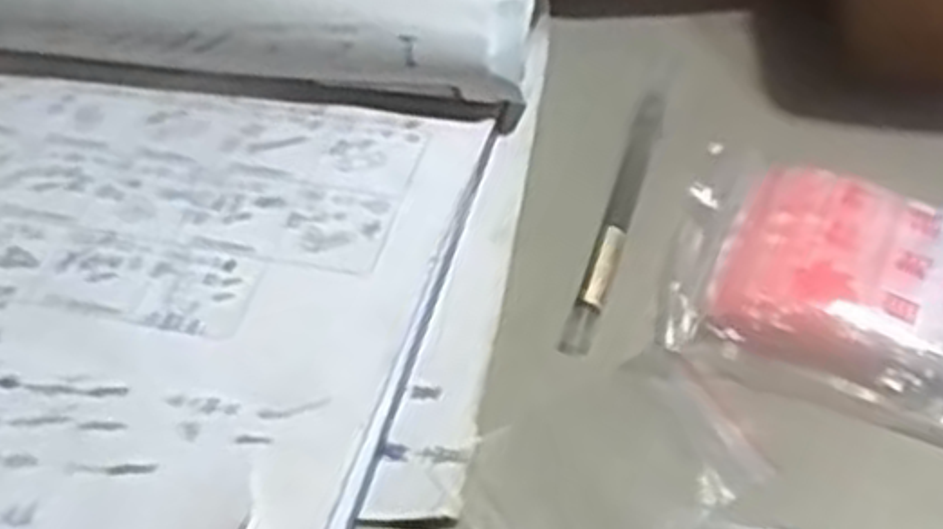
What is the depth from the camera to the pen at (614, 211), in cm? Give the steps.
Opposite edges: (661, 90), (570, 356)
Physical size across the line of sight ≈ 9.5 cm
Apparent size = √((661 − 570)² + (356 − 90)²) = 281 px
Focal length ≈ 1300 px
Distance from the camera = focal length × physical size ÷ apparent size = 1300 × 9.5 ÷ 281 = 44.0 cm
